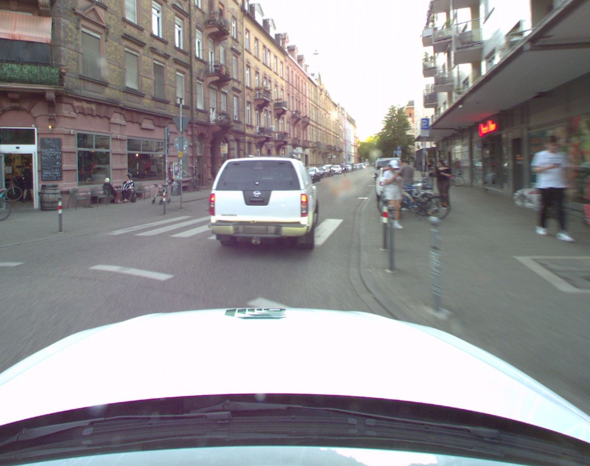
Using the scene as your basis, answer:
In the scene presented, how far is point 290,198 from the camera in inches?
245

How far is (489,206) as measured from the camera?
41.1 feet

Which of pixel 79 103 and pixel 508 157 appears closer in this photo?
pixel 79 103

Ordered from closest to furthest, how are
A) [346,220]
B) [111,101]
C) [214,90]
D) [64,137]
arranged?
1. [346,220]
2. [64,137]
3. [111,101]
4. [214,90]

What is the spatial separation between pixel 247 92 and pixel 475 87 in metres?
24.3

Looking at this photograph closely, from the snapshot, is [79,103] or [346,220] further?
[79,103]

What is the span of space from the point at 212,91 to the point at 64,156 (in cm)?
1433

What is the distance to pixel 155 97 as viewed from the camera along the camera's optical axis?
61.2 feet

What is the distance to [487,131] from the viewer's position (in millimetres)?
17931

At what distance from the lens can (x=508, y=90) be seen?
11.5 m

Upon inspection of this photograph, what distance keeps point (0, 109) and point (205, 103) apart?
546 inches

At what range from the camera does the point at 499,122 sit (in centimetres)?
1606

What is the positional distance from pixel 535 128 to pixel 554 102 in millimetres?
1538

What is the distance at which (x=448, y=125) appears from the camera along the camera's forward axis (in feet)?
73.5

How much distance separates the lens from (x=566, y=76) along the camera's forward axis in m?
9.66

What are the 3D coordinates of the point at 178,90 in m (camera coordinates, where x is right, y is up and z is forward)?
(-7.24, 8.59, 21.26)

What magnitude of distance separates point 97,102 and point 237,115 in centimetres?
1704

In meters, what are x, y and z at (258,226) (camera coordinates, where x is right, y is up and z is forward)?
(-0.66, 0.13, 6.35)

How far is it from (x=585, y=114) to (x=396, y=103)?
65.0 metres

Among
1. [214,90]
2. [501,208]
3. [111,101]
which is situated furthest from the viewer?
[214,90]

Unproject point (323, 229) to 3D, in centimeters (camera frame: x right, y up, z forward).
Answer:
(62, 12, 940)

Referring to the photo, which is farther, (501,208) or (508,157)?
(508,157)

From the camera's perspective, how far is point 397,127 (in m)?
68.8
